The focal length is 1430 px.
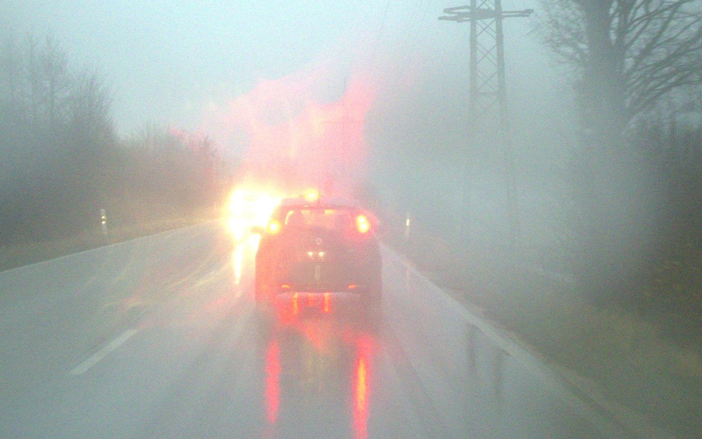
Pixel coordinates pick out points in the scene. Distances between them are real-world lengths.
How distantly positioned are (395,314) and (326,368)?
107 cm

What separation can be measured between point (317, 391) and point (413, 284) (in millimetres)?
1762

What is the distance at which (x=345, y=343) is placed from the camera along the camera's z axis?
17571 mm

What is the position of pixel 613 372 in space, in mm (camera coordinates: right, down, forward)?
(2231, 1292, 12195)

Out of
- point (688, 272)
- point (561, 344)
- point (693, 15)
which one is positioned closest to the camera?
point (561, 344)

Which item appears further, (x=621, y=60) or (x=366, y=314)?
(x=621, y=60)

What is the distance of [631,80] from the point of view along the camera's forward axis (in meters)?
26.0

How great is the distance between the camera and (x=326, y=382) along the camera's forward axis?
17500 millimetres

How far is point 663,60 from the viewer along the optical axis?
25.4m

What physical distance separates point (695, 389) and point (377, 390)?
728 centimetres

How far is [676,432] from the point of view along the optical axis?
9352mm

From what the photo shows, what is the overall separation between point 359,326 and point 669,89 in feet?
35.2

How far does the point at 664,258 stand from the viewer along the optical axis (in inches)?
785

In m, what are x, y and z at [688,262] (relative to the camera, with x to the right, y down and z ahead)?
(4.46, 0.57, 19.00)

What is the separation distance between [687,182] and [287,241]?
5478mm

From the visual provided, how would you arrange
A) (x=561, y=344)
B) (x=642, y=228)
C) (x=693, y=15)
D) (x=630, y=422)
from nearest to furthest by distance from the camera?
(x=630, y=422) → (x=561, y=344) → (x=642, y=228) → (x=693, y=15)

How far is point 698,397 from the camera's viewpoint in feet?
33.8

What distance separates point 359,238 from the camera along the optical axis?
57.6ft

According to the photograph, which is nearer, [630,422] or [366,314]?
[630,422]

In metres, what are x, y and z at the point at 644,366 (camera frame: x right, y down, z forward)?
(2.45, 1.21, 11.97)

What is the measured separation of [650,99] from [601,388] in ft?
47.4

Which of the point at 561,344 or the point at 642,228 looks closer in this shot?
the point at 561,344

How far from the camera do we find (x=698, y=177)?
18707 millimetres
